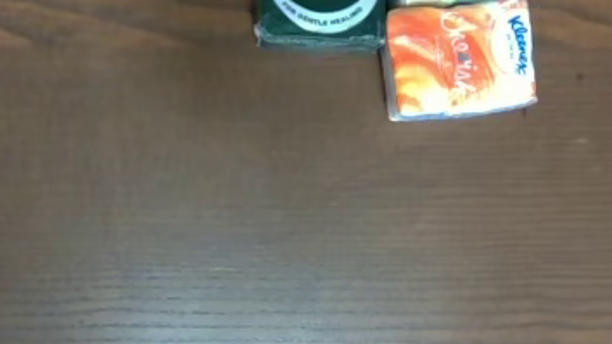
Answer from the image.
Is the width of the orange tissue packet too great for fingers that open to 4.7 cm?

yes

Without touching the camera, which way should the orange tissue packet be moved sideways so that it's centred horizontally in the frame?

left

